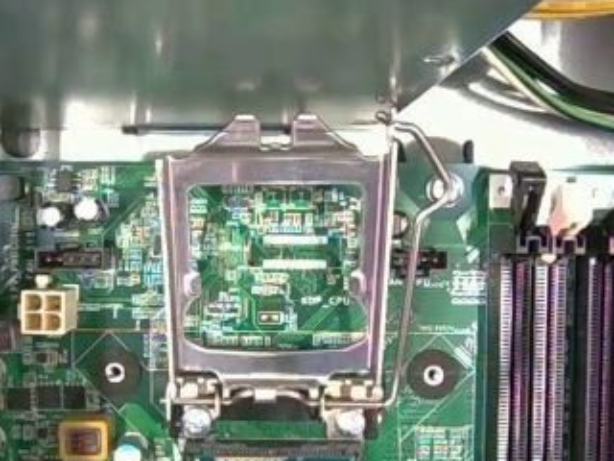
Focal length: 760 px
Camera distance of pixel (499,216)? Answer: 18.2 cm
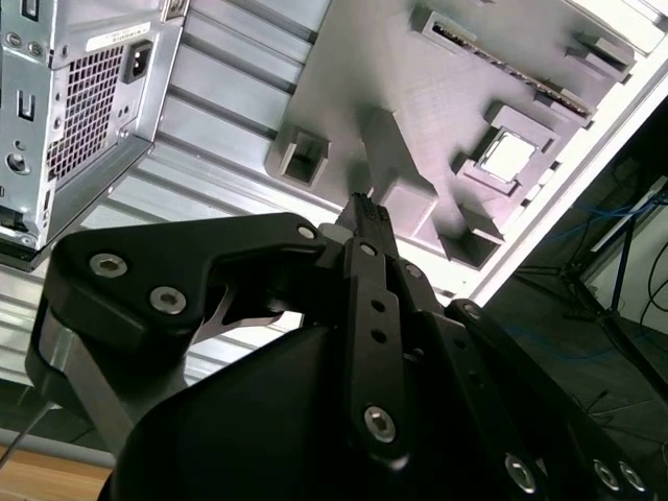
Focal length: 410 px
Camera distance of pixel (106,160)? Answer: 27.7 cm
